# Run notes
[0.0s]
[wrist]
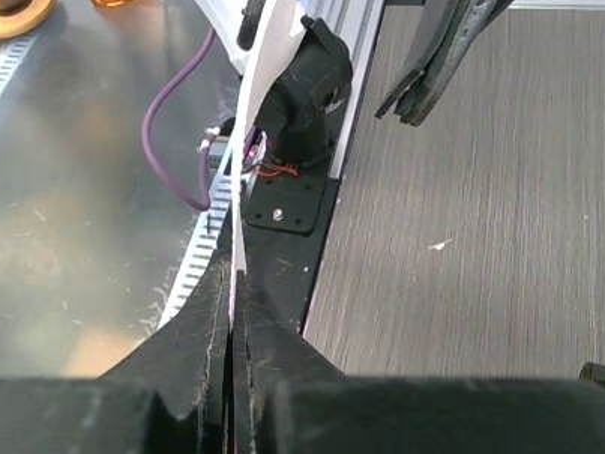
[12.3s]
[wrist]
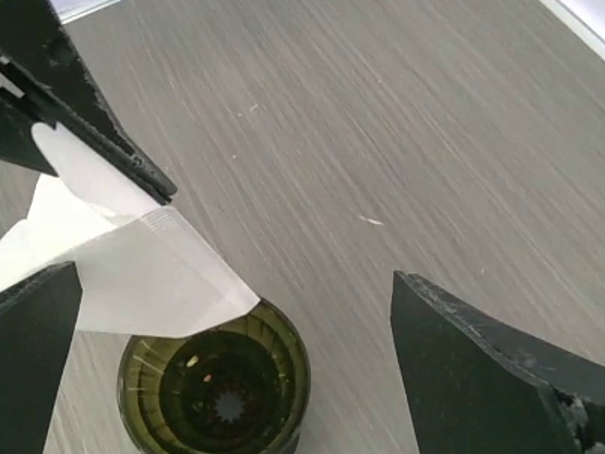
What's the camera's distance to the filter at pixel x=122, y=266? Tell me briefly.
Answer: Approximately 18.6cm.
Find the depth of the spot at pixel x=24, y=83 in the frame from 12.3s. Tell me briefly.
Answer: 15.5cm or so.
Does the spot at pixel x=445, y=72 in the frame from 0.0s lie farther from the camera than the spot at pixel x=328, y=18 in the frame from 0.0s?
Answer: no
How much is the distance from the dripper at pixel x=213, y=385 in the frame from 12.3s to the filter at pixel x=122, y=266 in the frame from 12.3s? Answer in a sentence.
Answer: The distance is about 22.1cm.
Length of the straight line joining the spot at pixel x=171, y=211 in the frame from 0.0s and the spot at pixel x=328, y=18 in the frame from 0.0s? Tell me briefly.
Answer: Best guess: 30.9cm.
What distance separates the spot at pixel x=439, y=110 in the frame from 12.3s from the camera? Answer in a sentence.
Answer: It's 64.9cm away.
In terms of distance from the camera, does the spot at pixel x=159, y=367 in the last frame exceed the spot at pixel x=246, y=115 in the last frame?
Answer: no
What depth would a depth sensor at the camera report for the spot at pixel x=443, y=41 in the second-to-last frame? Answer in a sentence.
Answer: I'd say 14.1cm.
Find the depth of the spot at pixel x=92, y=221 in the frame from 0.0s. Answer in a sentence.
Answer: It's about 60.2cm away.
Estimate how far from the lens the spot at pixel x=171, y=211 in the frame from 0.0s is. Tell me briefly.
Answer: Roughly 59.5cm from the viewpoint.
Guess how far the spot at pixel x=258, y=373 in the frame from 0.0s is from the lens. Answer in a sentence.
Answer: It's 8.0cm away.
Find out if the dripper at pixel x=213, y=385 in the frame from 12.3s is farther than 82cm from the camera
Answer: no
